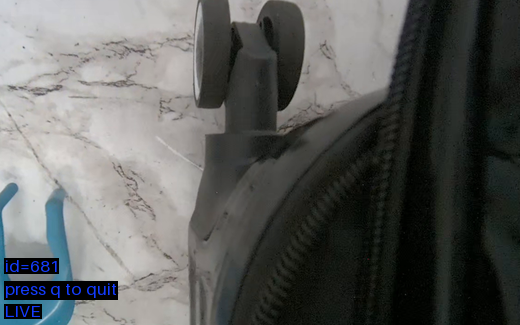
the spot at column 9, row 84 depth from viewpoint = 16 cm
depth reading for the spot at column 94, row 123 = 18 cm
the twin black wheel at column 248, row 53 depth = 14 cm
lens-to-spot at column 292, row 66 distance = 15 cm
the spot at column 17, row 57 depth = 17 cm
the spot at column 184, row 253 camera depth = 20 cm
